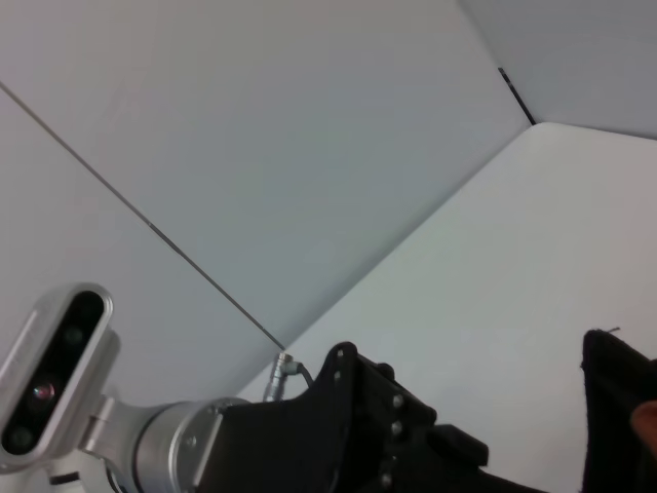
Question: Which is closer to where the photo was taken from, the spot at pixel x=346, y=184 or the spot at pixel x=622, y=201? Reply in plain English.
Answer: The spot at pixel x=622, y=201 is nearer the lens.

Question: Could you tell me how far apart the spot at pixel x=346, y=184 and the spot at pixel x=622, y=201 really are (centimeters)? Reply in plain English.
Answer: They're about 29.0 cm apart.

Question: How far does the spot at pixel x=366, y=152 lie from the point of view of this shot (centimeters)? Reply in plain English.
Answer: That's 70.4 cm.

